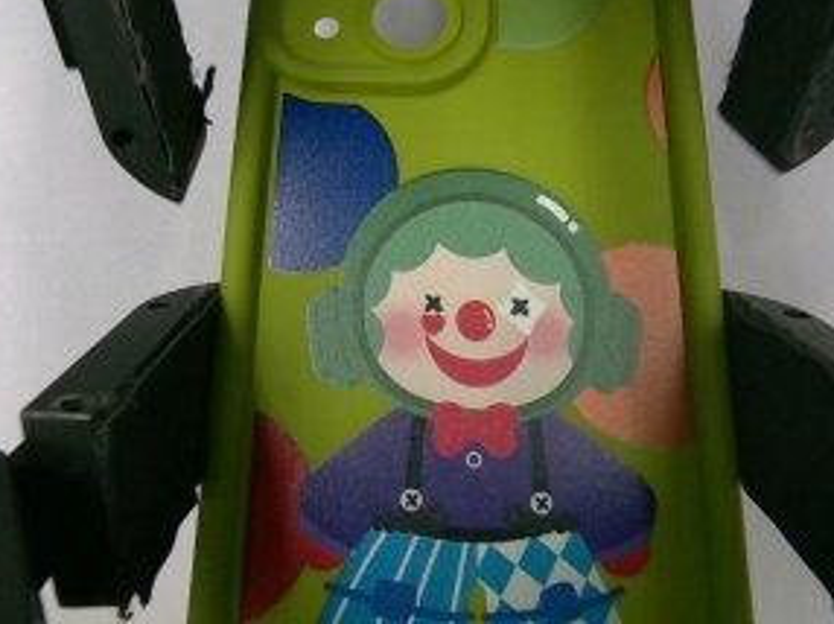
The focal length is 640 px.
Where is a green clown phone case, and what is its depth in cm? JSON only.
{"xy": [473, 453], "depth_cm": 7.7}
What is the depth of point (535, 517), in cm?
7.5
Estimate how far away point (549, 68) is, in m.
0.089
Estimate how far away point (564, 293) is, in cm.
8.1
